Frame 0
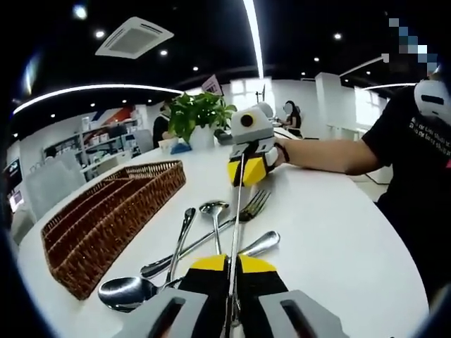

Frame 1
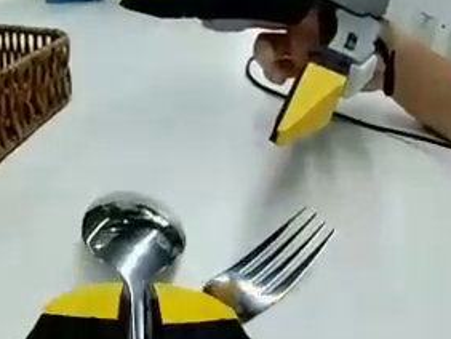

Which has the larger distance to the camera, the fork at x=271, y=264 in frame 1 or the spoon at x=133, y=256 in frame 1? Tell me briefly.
Probably the fork.
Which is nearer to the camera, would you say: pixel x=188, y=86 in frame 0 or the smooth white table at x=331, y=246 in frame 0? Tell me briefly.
Looks like the smooth white table at x=331, y=246 in frame 0.
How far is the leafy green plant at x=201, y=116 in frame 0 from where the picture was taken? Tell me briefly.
Roughly 64.6 cm from the viewpoint.
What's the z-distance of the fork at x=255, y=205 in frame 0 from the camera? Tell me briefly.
Estimated at 21.3 cm.
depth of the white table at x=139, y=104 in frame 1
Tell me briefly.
About 25.7 cm from the camera.
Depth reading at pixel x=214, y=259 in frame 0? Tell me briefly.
9.2 cm, roughly.
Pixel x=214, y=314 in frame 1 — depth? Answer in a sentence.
That's 8.9 cm.
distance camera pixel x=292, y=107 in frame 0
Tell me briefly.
234.3 cm.
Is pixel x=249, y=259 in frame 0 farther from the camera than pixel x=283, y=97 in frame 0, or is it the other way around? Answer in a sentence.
Pixel x=283, y=97 in frame 0 is the more distant one.
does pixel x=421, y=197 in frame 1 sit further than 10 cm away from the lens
Yes.
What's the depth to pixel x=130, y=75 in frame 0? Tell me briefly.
Maybe 223.6 cm.
